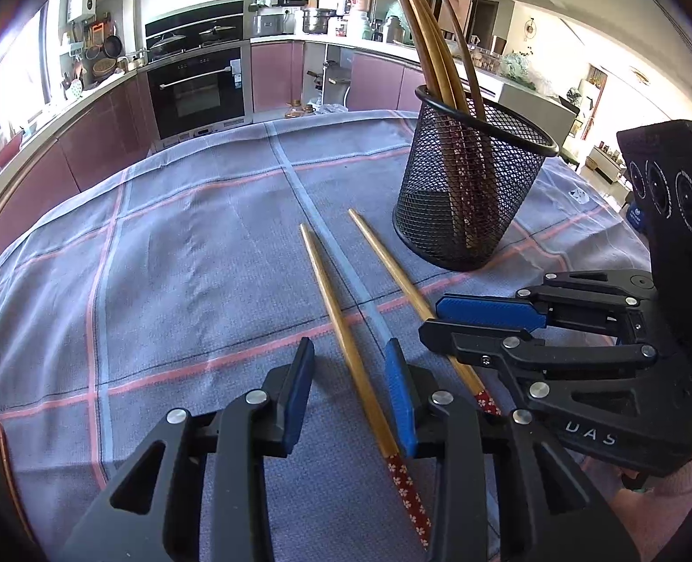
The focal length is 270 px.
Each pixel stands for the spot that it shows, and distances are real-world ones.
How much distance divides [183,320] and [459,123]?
0.567ft

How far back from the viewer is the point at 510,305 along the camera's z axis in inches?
4.54

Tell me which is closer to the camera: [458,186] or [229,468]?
[229,468]

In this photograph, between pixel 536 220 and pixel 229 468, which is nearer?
pixel 229 468

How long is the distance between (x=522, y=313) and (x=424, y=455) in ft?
0.28

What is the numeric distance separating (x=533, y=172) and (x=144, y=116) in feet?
7.86

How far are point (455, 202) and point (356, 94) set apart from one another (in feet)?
4.25

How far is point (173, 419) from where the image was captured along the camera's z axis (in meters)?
0.06

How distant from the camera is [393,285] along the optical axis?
0.509ft

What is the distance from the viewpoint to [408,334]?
137 mm

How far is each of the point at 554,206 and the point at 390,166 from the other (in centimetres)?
20.1

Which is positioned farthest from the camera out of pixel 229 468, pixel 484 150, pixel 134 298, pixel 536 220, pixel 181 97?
pixel 181 97

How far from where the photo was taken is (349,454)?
9.9cm

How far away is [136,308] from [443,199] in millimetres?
192

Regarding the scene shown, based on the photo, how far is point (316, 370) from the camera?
0.400 ft

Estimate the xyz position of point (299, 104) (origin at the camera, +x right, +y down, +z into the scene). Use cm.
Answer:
(-30.7, -115.1, 148.7)

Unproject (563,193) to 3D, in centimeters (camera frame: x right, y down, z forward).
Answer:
(29.6, -11.9, 26.7)

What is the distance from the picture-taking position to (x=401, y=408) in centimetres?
8.2

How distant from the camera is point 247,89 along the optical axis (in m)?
1.67

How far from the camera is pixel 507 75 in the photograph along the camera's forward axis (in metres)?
0.69

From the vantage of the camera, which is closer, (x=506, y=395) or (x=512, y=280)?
(x=506, y=395)

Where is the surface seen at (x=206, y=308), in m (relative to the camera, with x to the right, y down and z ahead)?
(-0.076, 0.015, 0.134)

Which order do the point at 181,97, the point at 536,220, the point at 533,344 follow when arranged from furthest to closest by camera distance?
the point at 181,97 > the point at 536,220 > the point at 533,344
